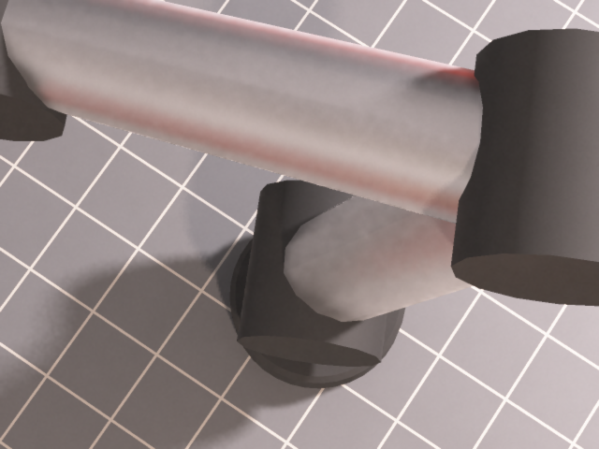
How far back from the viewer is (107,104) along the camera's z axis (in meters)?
0.744

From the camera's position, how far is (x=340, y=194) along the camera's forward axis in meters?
0.904

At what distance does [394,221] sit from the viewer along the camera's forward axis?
741mm

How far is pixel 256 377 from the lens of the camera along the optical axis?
101.8cm

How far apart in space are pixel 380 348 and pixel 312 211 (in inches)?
3.89

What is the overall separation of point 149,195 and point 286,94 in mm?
384

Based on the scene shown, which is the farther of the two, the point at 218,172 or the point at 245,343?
the point at 218,172

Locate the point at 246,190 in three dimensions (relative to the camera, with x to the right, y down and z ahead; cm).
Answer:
(-3.9, -2.5, 105.1)

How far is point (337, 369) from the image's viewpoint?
984 mm

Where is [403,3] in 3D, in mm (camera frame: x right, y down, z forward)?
(79, -167, 1088)

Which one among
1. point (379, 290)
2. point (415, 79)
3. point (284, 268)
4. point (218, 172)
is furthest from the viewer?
point (218, 172)

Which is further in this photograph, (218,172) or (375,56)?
(218,172)

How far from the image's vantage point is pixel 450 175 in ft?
2.108

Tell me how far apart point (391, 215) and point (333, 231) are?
0.274 feet

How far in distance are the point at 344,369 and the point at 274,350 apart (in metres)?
0.067

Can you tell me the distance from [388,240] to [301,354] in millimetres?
210

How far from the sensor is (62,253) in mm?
1039

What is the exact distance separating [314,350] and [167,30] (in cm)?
27.2

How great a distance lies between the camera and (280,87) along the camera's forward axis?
0.685m

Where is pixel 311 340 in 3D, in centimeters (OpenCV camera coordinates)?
(0.7, 7.1, 88.1)

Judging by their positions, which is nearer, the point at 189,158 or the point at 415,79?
the point at 415,79

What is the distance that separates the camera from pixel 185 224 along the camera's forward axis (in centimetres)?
104.5

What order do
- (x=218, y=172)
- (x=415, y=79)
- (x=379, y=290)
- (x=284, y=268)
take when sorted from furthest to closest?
(x=218, y=172) → (x=284, y=268) → (x=379, y=290) → (x=415, y=79)
